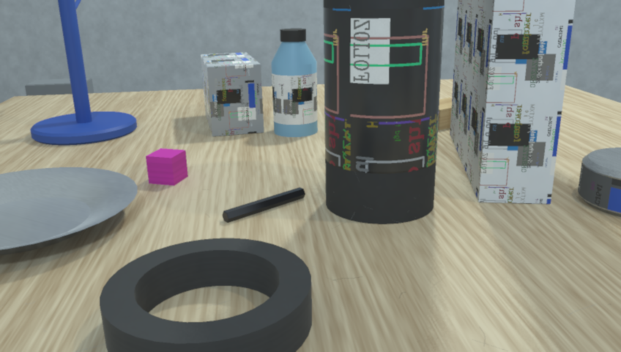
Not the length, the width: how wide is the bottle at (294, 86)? About 2.0 inches.
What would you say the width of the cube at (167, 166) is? Probably around 1.4 inches.
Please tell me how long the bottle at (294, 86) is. Around 4.8 inches long.
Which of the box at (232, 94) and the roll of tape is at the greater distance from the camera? The box sits farther back.
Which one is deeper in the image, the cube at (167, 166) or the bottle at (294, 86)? That's the bottle.
